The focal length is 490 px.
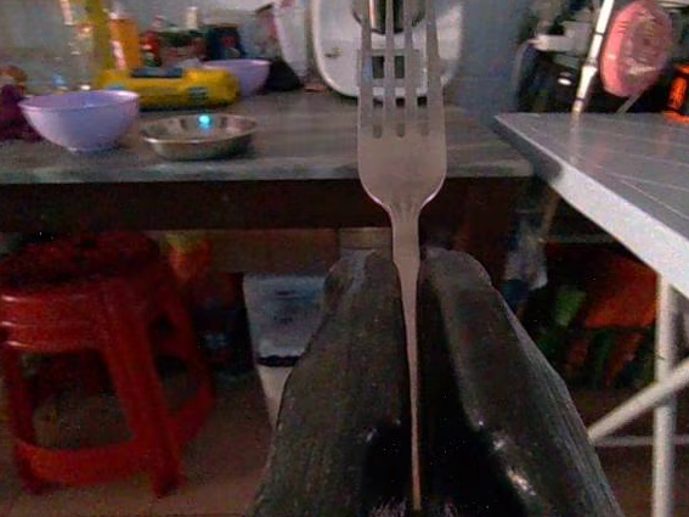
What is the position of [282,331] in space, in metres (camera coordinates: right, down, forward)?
(-0.129, 0.153, 1.052)

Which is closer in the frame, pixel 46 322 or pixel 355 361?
pixel 355 361

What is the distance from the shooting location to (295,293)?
118.0 cm

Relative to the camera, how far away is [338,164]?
60.3 centimetres

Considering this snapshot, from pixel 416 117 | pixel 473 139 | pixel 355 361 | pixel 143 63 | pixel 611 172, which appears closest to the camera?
pixel 355 361

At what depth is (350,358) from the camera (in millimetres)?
64

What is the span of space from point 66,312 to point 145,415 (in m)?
0.246

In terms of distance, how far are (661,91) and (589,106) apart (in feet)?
0.405

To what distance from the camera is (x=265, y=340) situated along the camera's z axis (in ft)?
3.358

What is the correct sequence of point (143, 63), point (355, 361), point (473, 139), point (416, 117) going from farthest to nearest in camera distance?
1. point (143, 63)
2. point (473, 139)
3. point (416, 117)
4. point (355, 361)

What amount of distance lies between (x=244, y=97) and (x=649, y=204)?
2.591 ft

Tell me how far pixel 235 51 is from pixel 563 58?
708mm

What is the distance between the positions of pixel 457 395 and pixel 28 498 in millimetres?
1258

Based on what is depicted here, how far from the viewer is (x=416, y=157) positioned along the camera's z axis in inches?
4.84

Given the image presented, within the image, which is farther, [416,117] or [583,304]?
[583,304]

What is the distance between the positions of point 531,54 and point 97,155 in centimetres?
87.7

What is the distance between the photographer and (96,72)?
3.673 feet

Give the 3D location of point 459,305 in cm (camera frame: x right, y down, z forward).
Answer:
(1.7, 0.7, 7.2)

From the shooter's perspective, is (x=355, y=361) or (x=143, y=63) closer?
(x=355, y=361)

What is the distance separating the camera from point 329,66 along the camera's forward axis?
941 mm

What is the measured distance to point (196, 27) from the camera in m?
1.110

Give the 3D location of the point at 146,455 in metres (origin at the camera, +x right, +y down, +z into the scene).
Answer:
(-0.388, 0.386, 0.984)

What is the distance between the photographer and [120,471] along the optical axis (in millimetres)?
989
